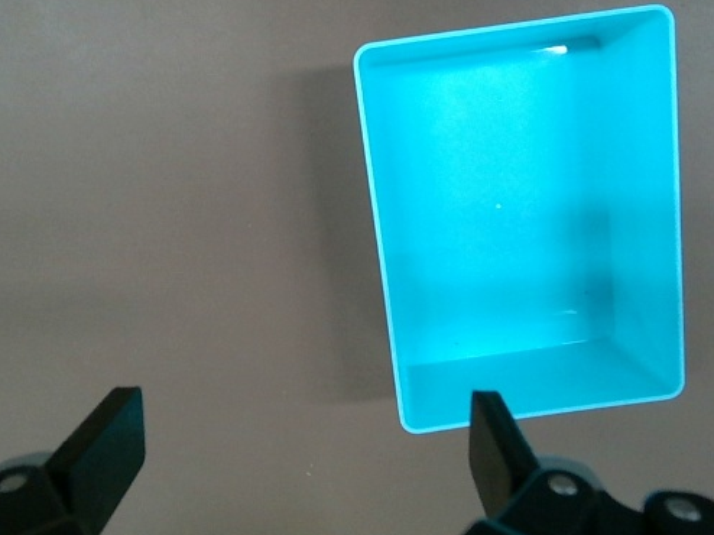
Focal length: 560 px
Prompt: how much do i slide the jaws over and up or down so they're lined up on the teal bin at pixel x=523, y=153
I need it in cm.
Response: 17.7cm right, 6.1cm up

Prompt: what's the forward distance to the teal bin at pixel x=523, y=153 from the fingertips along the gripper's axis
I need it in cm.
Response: 36.3cm

